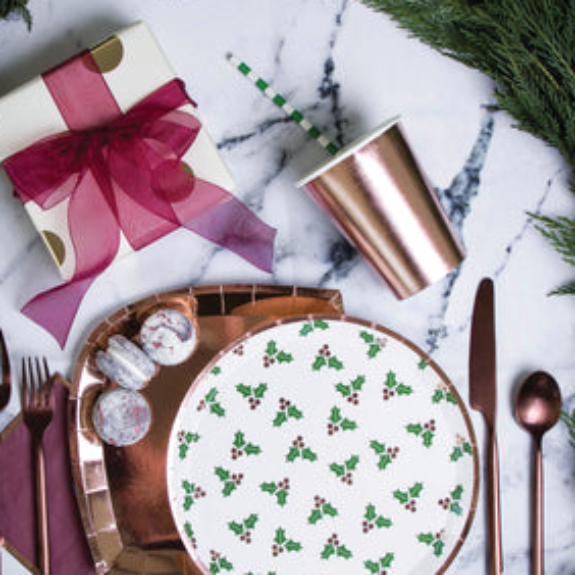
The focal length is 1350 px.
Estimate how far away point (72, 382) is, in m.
1.02
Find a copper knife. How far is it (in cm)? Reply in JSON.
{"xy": [486, 408], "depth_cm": 104.7}
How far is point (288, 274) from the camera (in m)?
1.04
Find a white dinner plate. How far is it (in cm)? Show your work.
Pixel: (323, 472)
Endpoints: (180, 414), (465, 529)
Size in pixels = sqrt((465 - 180)**2 + (529 - 414)**2) = 307 px
Actual size ~ 23.3 cm
Distance from the camera = focal length * actual size / size in pixels = 1350 * 23.3 / 307 = 102.5 cm
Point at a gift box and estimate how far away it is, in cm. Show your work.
Pixel: (113, 166)
Endpoints: (39, 76), (264, 268)
Size in pixels = sqrt((264 - 39)**2 + (268 - 76)**2) = 296 px
Actual size ~ 21.2 cm
Distance from the camera = focal length * actual size / size in pixels = 1350 * 21.2 / 296 = 96.7 cm
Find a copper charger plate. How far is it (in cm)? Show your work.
Pixel: (143, 463)
Endpoints: (98, 573), (227, 286)
Size in pixels = sqrt((227 - 98)**2 + (573 - 286)**2) = 315 px
Actual size ~ 23.8 cm
Distance from the camera = focal length * actual size / size in pixels = 1350 * 23.8 / 315 = 102.0 cm
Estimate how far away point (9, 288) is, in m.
1.02
